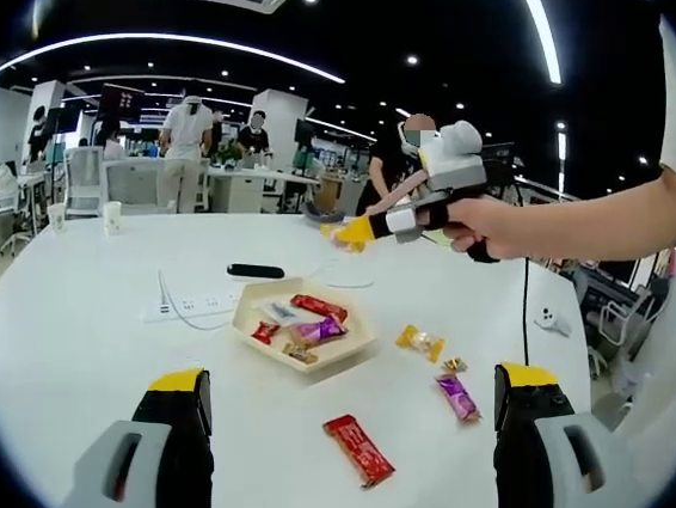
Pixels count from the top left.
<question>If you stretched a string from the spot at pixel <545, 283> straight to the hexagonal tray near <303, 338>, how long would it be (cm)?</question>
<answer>118.7 centimeters.</answer>
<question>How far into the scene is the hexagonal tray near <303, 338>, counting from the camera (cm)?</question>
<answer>32.5 centimeters.</answer>
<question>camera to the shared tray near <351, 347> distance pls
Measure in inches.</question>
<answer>12.4 inches.</answer>
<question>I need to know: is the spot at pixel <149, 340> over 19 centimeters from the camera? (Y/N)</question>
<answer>Y.</answer>
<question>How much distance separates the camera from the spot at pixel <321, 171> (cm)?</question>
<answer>441.4 centimeters.</answer>
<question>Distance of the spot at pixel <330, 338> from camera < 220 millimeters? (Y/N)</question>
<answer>N.</answer>
